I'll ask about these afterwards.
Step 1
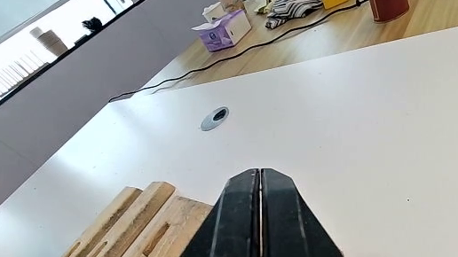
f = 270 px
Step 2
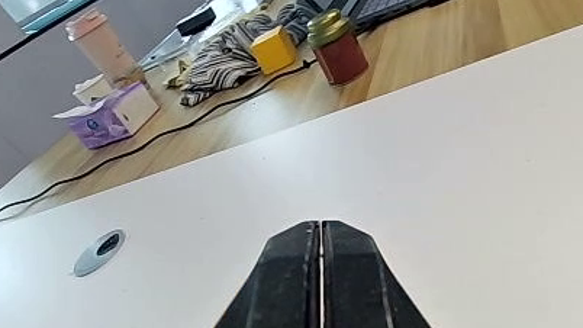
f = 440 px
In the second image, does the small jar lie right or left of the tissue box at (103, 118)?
right
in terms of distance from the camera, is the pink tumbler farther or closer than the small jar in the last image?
farther
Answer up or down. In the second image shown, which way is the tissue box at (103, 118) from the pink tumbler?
down
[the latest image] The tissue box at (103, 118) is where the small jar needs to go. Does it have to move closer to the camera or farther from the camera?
farther
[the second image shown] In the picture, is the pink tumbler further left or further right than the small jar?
left
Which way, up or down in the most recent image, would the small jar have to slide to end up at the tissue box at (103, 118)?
down
